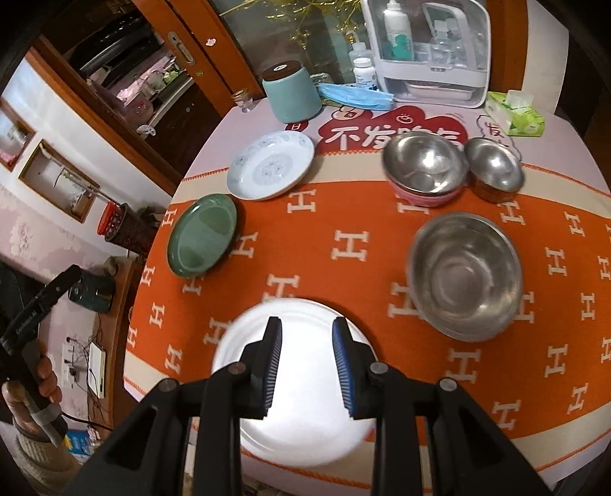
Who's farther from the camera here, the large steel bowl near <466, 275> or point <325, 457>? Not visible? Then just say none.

the large steel bowl near <466, 275>

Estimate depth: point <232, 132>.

540 mm

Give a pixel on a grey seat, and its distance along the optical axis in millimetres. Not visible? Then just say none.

none

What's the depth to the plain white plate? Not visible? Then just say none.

236 mm

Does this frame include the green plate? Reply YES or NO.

YES

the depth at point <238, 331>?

299 mm

